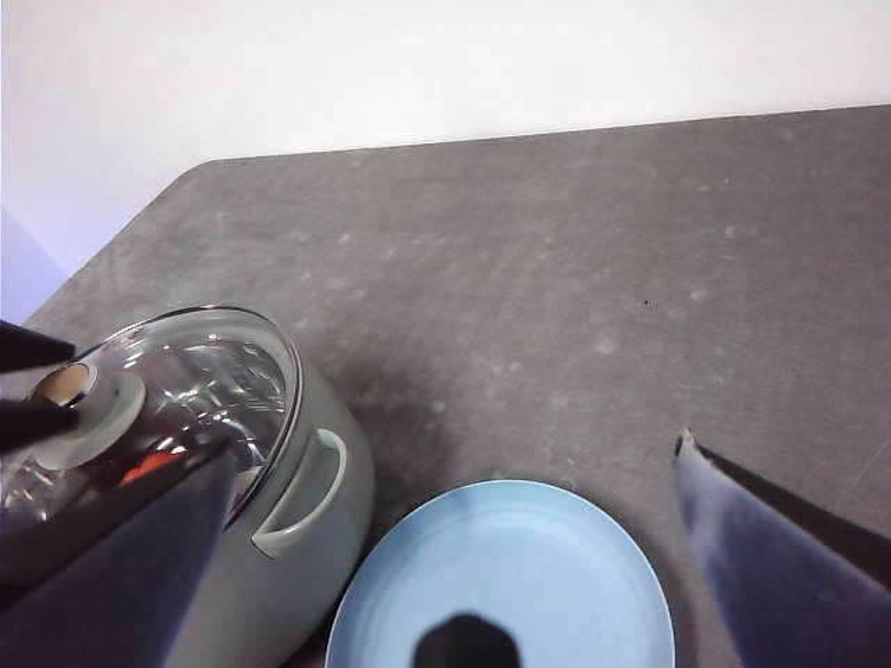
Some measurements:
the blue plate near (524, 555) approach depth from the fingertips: 21 centimeters
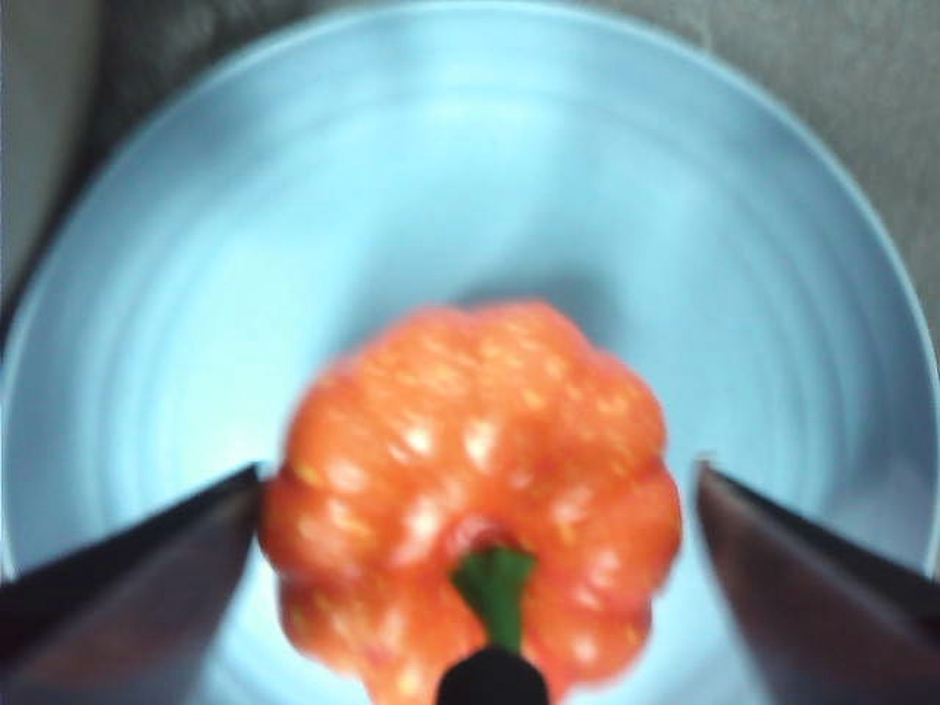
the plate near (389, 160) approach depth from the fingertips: 5 centimeters
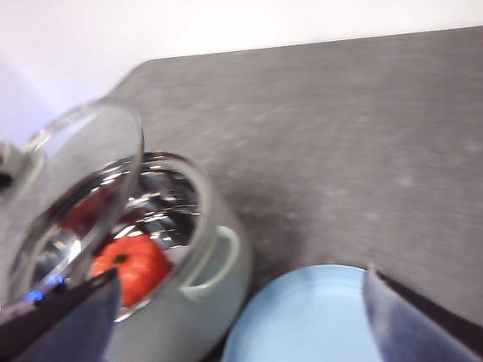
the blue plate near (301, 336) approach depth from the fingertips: 20 centimeters
